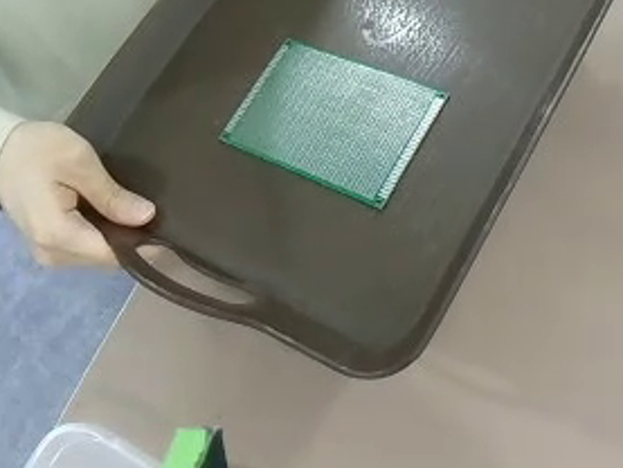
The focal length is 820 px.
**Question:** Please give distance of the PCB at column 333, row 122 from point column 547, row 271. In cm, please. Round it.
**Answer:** 19 centimeters

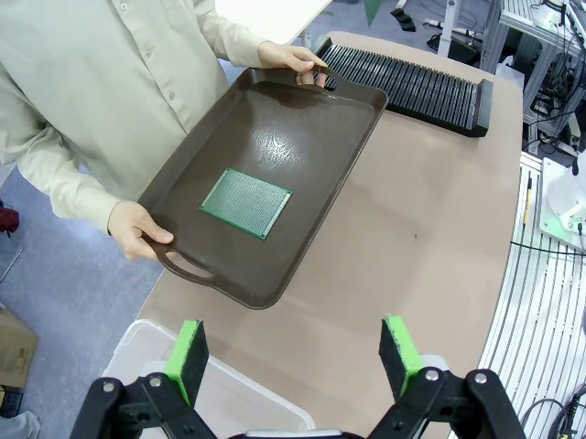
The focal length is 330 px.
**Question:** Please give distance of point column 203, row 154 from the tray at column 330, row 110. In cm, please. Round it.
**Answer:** 23 centimeters

